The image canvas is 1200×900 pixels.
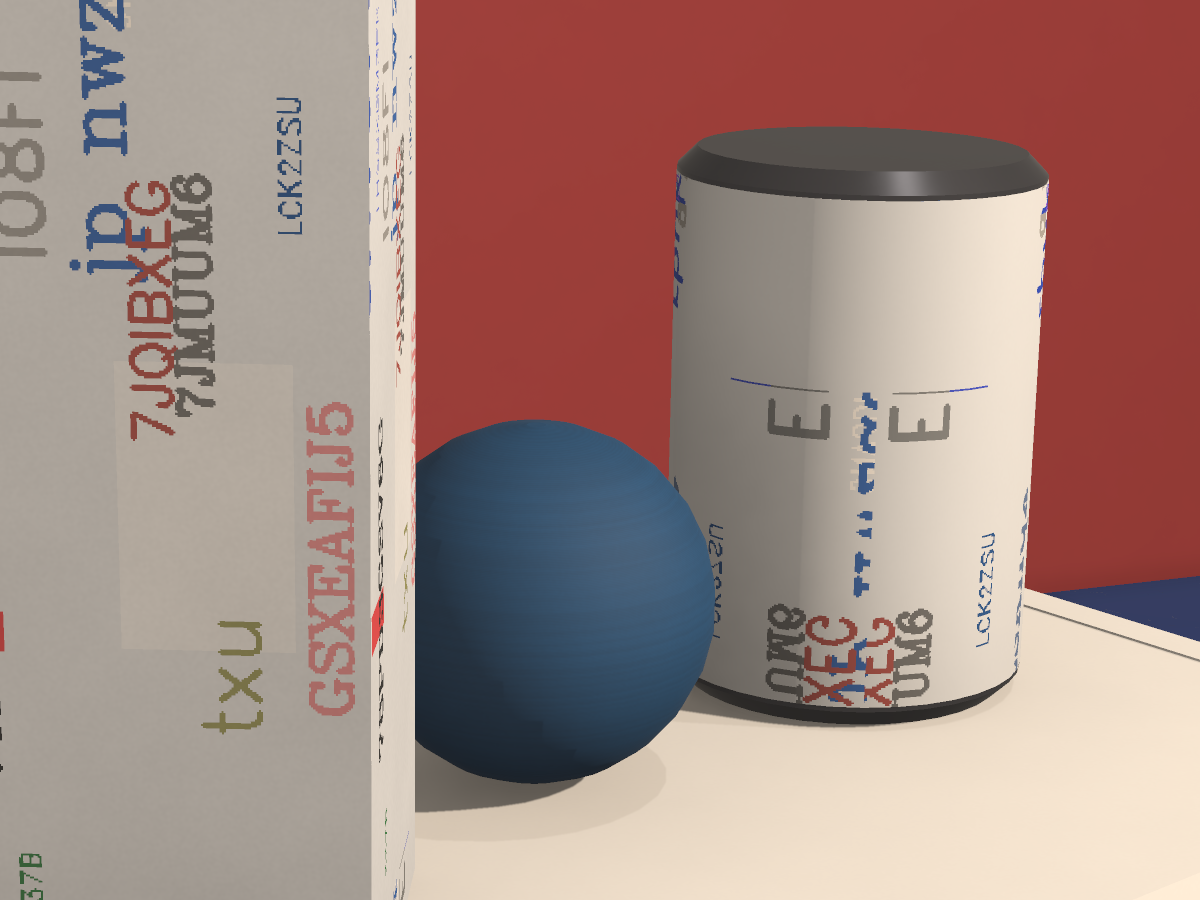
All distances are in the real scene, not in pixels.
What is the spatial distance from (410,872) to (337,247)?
12.9 centimetres

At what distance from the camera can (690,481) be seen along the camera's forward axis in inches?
20.66

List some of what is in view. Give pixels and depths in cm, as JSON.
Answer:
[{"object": "can", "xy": [858, 413], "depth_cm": 50.0}]

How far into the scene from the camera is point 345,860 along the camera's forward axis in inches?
14.73

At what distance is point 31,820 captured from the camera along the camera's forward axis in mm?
374

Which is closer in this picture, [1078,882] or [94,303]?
[94,303]

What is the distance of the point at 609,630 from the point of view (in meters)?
0.45

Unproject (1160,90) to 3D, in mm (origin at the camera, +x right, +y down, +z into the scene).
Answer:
(718, -460, 3363)

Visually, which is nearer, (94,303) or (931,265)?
(94,303)

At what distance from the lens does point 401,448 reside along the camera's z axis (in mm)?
404

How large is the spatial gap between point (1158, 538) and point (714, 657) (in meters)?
3.09

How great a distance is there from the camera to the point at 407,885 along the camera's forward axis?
432 mm

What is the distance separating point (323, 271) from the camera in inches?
13.91

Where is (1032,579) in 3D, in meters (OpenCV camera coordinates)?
(0.571, 0.171, 3.467)

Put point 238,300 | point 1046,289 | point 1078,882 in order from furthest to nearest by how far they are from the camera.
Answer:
1. point 1046,289
2. point 1078,882
3. point 238,300

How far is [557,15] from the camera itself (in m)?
3.03

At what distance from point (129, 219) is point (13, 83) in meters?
0.02
